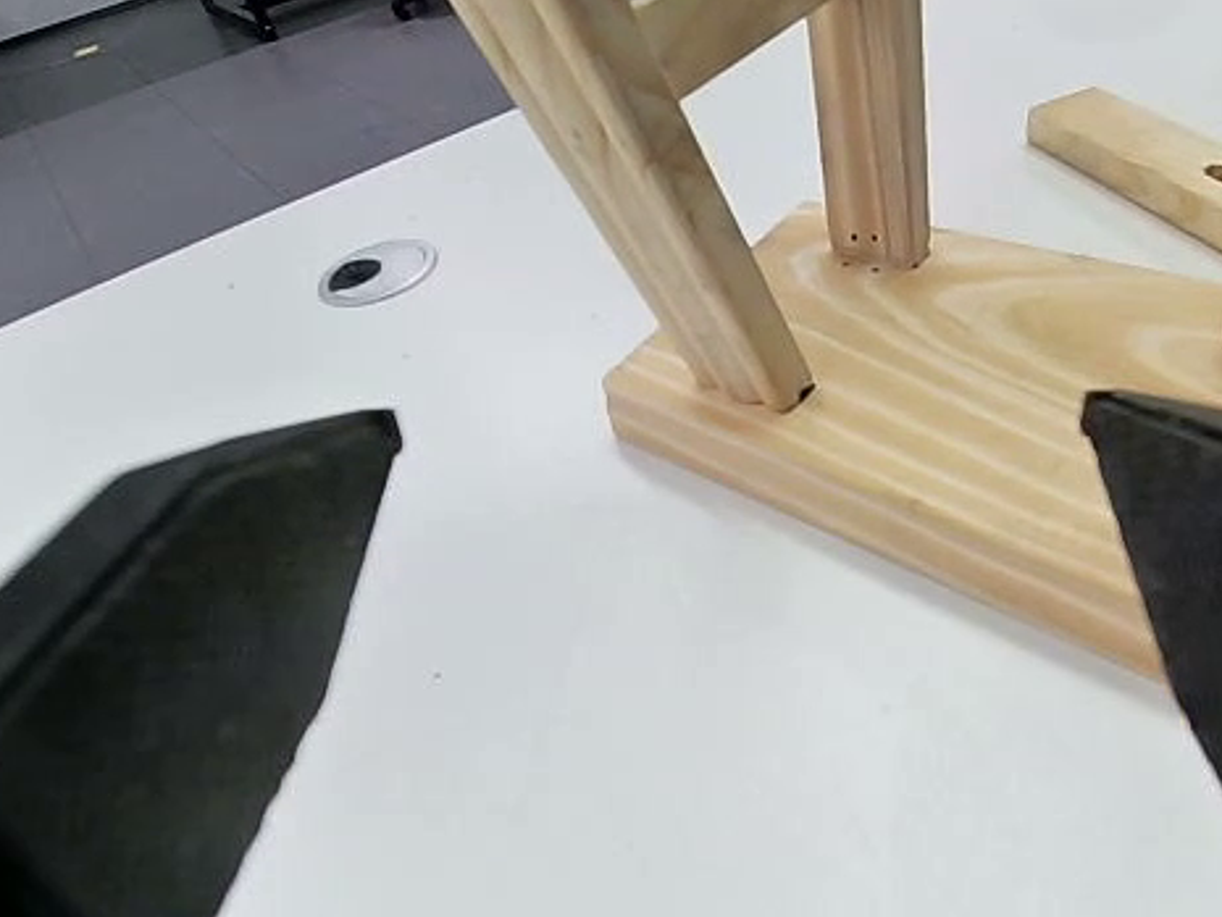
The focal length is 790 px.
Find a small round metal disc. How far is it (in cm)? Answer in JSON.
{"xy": [382, 271], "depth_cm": 38.9}
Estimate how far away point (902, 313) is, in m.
0.27
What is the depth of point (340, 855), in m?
0.19
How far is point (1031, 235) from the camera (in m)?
0.35
